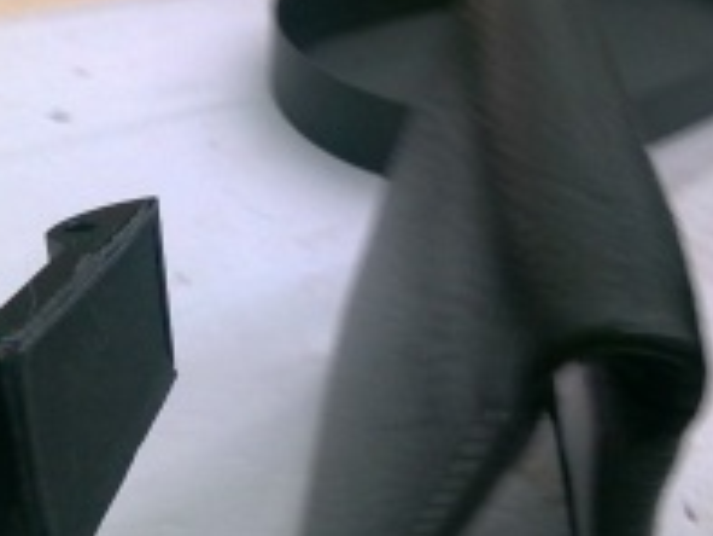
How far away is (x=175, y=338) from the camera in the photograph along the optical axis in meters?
0.208

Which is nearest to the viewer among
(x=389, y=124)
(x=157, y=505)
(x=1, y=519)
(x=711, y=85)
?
(x=1, y=519)

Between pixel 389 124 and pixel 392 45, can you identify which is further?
pixel 392 45

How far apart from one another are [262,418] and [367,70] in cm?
18.3

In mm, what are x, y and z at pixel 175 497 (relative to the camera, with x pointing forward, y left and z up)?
(173, 39, -50)

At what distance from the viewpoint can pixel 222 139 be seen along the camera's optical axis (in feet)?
0.929

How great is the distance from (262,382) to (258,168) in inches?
3.76

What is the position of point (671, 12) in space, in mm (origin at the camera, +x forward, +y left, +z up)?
(414, -171, 139)

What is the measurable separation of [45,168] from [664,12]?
32.7cm

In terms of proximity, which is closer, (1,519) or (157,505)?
(1,519)

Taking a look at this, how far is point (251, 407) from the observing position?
0.193 meters

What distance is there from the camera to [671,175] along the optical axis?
287 mm

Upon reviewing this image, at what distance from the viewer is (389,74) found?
32.7cm

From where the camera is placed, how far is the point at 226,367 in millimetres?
202

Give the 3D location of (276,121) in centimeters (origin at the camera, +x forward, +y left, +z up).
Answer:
(29.5, 3.0, 5.5)

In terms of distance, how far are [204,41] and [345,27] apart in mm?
63

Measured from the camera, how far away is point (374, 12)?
14.24 inches

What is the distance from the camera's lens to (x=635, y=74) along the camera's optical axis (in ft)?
1.148

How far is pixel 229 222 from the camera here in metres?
0.246

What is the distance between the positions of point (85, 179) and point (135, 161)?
0.019 metres

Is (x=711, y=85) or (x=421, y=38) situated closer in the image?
(x=711, y=85)

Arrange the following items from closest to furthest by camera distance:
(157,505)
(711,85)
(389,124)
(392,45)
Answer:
1. (157,505)
2. (389,124)
3. (711,85)
4. (392,45)

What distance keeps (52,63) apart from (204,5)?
8.6 cm
